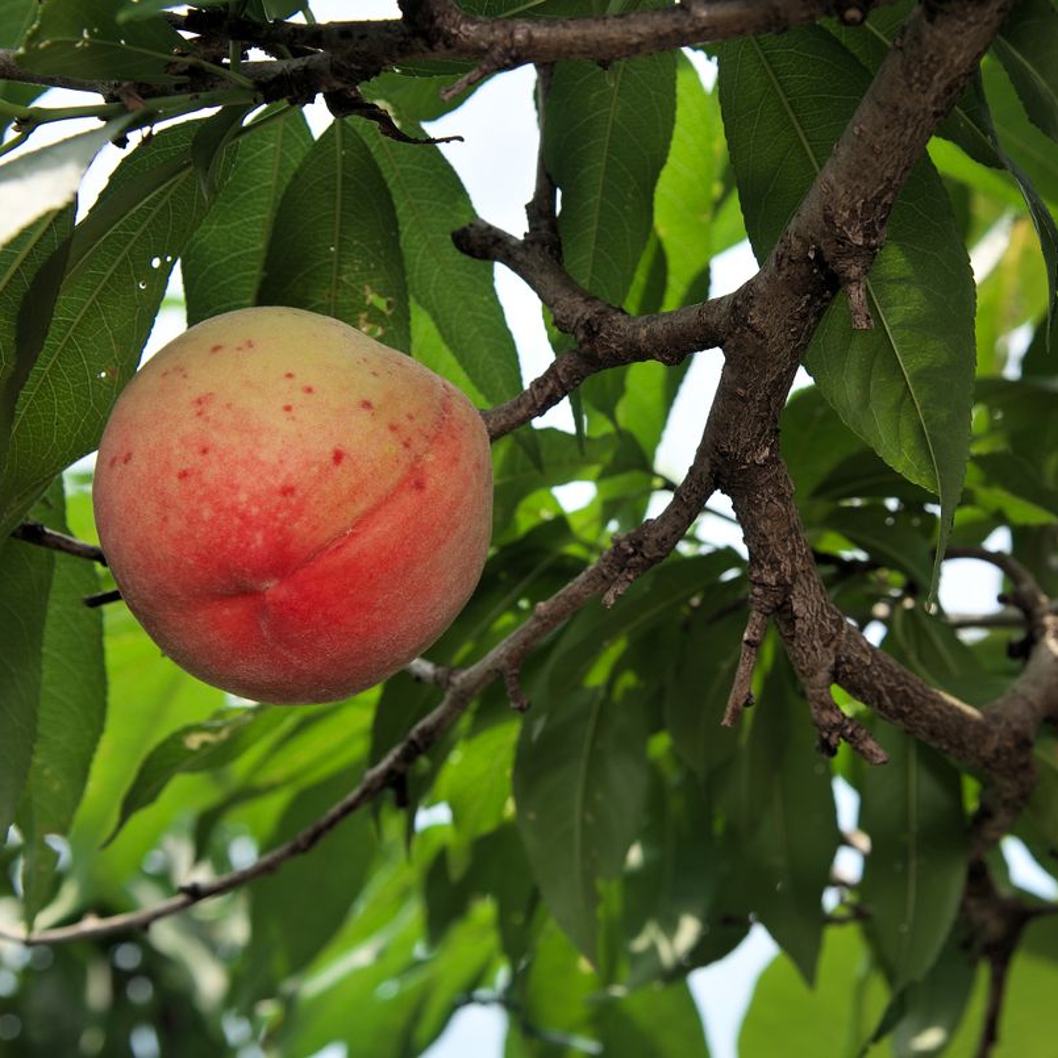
For the ripe peach at x=291, y=505, the width is 6.8 cm.
Seen from the camera, the ripe peach at x=291, y=505 lies at a depth of 38.8 cm.
The width of the green leaf at x=904, y=275 is 3.5 cm.
